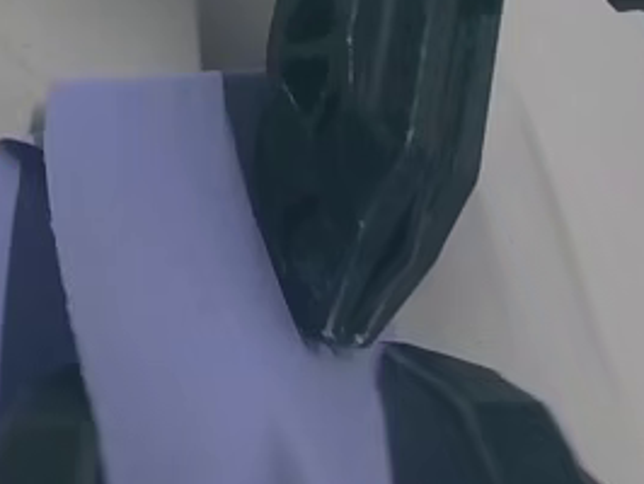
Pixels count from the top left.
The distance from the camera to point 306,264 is 4.8 in.
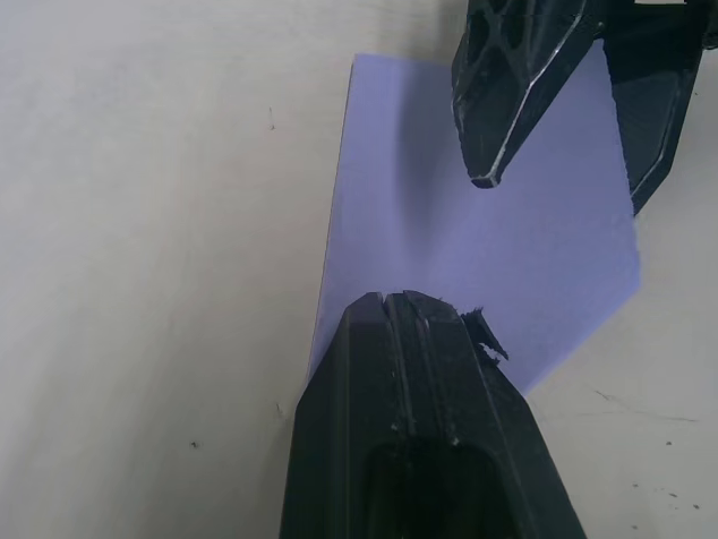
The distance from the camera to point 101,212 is 4.8 in.
